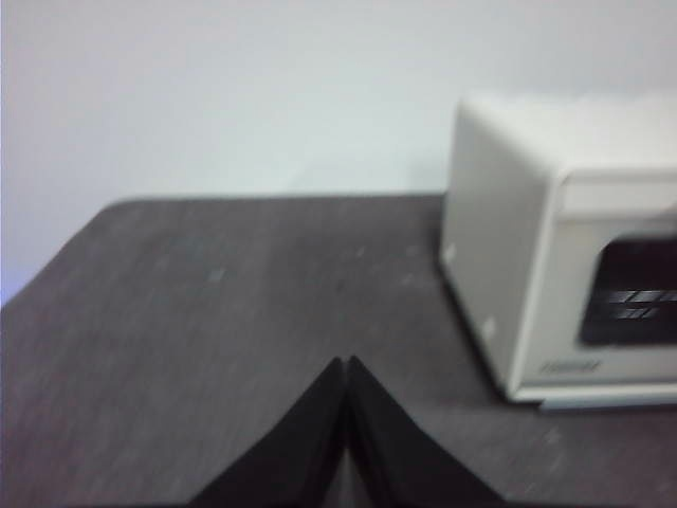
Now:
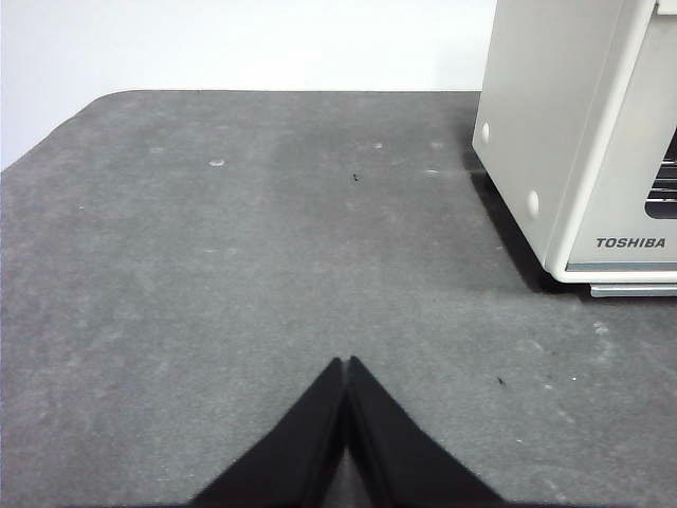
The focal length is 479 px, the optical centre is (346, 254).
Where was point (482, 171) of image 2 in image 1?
[451, 283]
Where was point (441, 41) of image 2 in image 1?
[414, 152]
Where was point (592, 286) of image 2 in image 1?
[542, 402]
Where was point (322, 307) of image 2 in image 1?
hidden
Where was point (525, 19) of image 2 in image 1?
[474, 174]
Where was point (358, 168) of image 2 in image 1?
[342, 277]
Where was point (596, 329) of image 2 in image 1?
[548, 440]
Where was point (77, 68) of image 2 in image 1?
[87, 179]
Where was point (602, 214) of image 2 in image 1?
[542, 345]
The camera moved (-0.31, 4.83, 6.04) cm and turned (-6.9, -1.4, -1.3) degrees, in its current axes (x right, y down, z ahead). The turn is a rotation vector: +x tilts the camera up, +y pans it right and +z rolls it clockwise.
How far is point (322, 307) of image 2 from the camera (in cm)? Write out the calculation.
Match in image 1: hidden, so can't triangulate
Depth by eye ≈ 31.6 cm
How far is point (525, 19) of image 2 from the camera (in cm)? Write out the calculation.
Match in image 1: (474, 174)
Lens distortion: small
Without the rotation = (474, 174) rotated by (6.9, 1.4, 1.3) degrees = (493, 116)
Shift in y = 116 - 19 = 97 px
Pixels from centre = 116 - 254 = -138 px
Depth = (focal length · move down - pixels from centre · move ahead) / shift = (479 · 4.83 - (-138) · 6.04) / 97 = (2313.57 - (-833.52)) / 97 = 3147.09 / 97 = 32.4 cm
